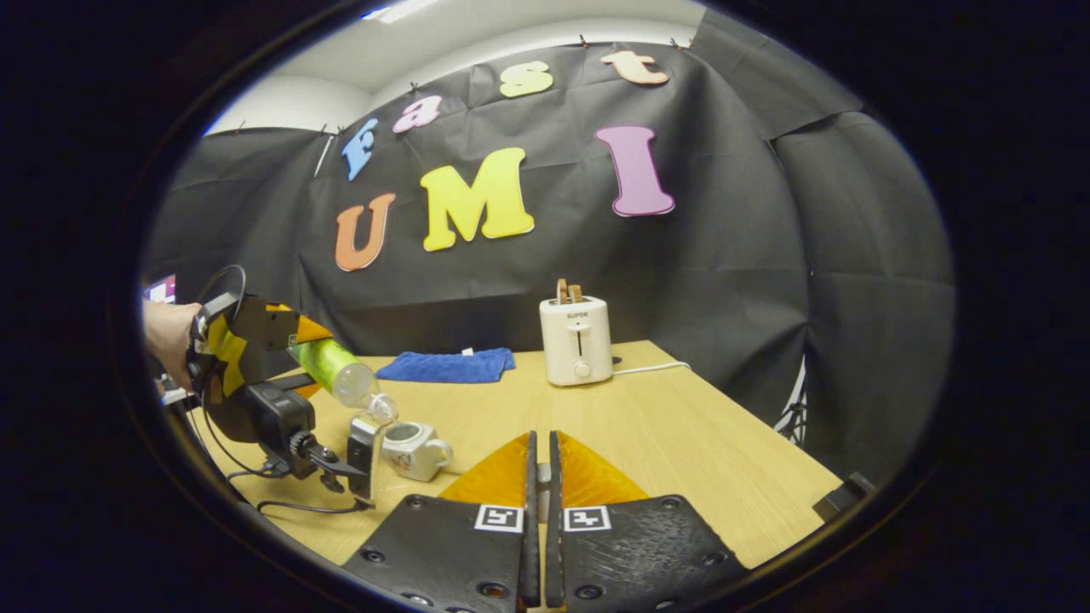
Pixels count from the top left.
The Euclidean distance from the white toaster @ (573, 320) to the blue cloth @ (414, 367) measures 0.438 meters.
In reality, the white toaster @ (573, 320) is 0.119 meters wide.
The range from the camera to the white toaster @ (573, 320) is 0.479 meters.
